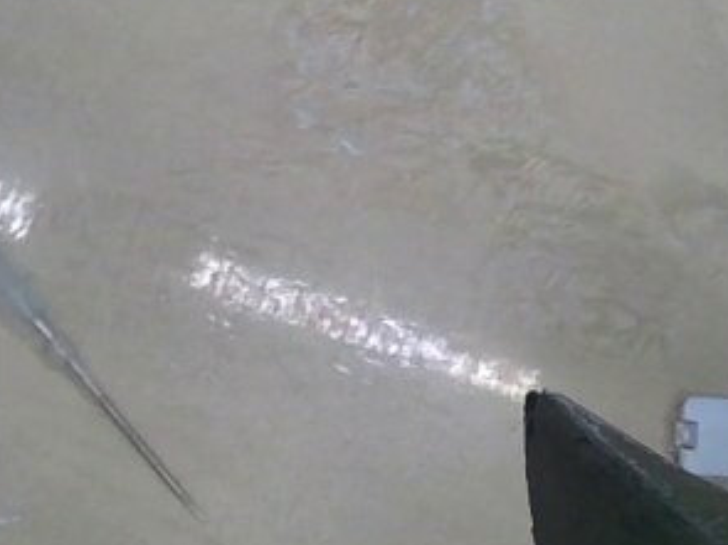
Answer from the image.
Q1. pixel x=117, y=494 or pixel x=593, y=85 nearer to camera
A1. pixel x=117, y=494

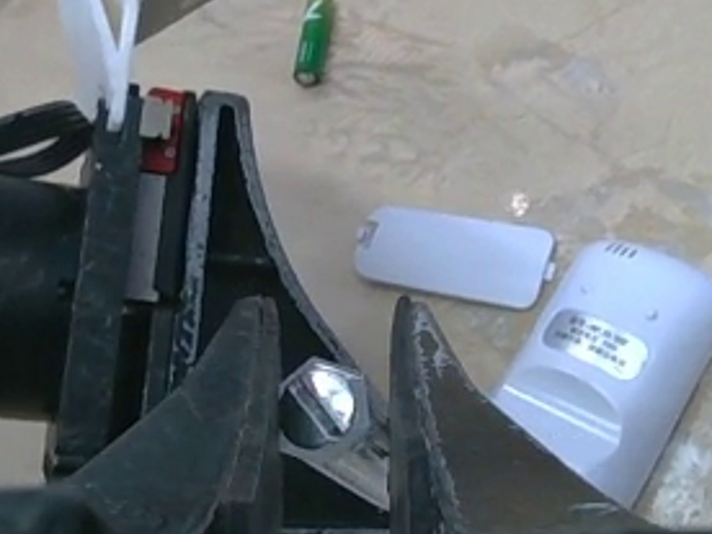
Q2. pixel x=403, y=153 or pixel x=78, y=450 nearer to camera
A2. pixel x=78, y=450

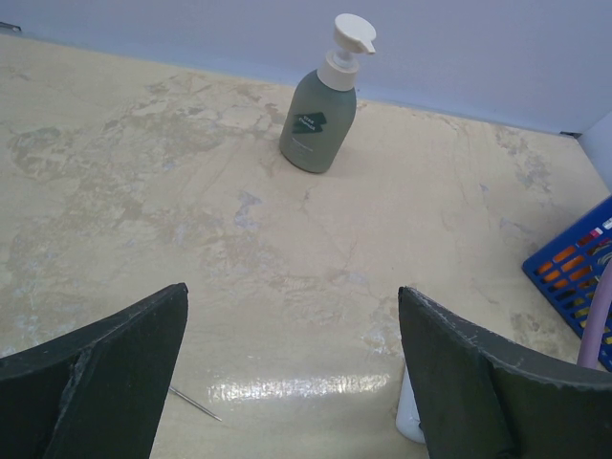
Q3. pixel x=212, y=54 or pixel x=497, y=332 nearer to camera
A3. pixel x=497, y=332

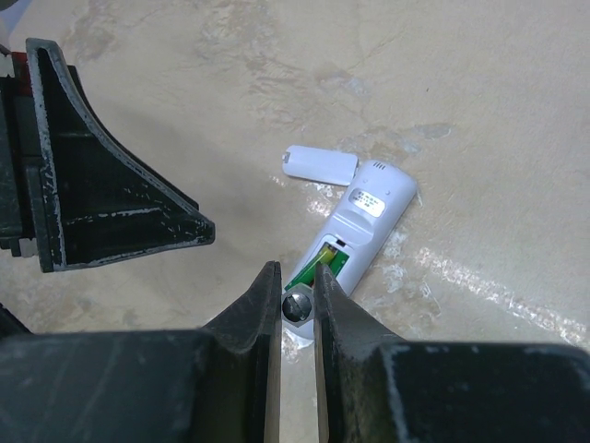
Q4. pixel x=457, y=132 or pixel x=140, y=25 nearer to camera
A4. pixel x=457, y=132

